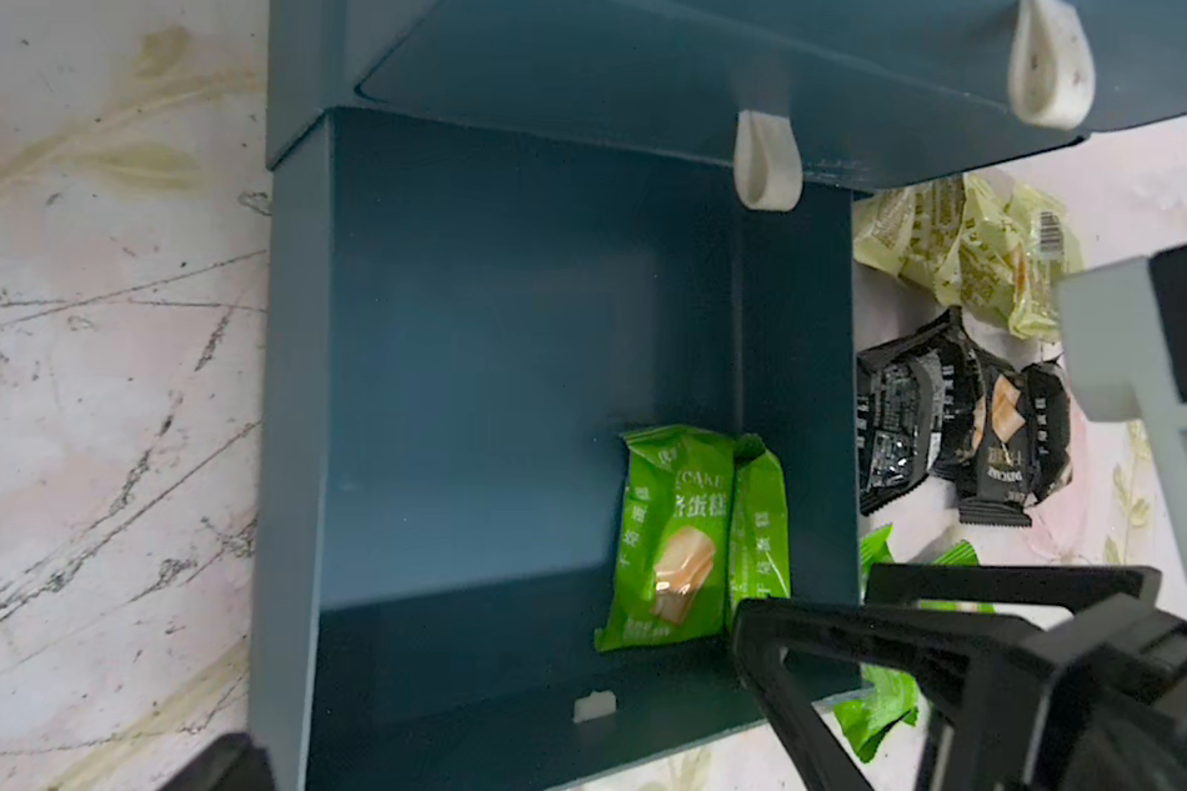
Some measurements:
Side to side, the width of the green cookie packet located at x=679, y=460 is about 38 mm.
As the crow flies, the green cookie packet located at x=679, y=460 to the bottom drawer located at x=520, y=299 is 77 mm.
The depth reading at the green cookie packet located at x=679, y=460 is 300 mm.
